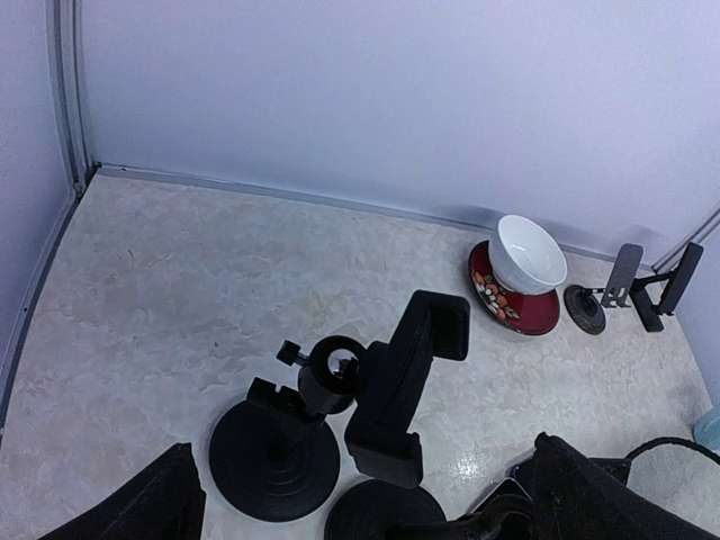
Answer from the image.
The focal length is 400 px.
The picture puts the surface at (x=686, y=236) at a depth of 717 millimetres.
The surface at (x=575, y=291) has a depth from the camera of 585 millimetres.
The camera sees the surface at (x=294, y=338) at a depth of 390 millimetres.
